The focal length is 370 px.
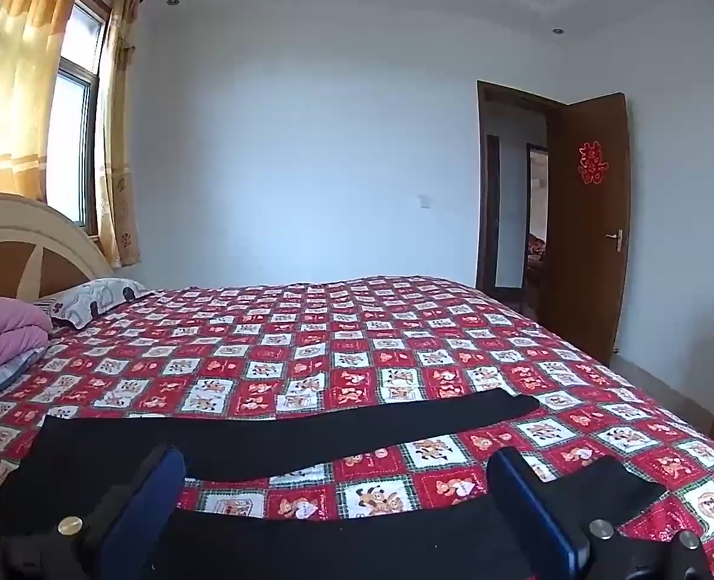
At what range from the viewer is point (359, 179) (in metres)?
2.516

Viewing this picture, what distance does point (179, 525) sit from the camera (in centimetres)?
31.0

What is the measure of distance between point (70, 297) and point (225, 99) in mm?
1836

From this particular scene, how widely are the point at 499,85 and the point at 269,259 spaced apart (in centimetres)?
227.5

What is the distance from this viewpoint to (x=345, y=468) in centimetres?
43.8

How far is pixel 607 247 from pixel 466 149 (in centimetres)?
126.1

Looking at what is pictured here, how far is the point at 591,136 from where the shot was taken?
221.6 centimetres

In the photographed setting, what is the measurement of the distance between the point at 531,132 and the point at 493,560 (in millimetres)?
4923

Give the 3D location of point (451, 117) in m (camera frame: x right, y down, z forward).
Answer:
(0.719, -1.321, 2.493)

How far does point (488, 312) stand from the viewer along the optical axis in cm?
116.4

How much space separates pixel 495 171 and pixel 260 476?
441.7 cm

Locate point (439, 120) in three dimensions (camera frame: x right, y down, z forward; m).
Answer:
(0.623, -1.282, 2.488)

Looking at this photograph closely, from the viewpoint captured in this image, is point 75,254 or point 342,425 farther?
point 75,254

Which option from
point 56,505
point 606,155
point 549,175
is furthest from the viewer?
point 549,175

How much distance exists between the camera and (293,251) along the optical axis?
100.08 inches

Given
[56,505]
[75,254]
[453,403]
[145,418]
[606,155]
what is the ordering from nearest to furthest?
[56,505]
[145,418]
[453,403]
[75,254]
[606,155]

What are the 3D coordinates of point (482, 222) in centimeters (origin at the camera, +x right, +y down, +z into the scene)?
(96.0, -53.6, 268.6)

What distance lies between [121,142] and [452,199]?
2250 mm

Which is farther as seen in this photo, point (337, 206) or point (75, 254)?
point (337, 206)

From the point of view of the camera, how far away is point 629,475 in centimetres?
31.6

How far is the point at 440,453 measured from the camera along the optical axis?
0.459m

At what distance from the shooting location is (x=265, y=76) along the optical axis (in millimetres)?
2258
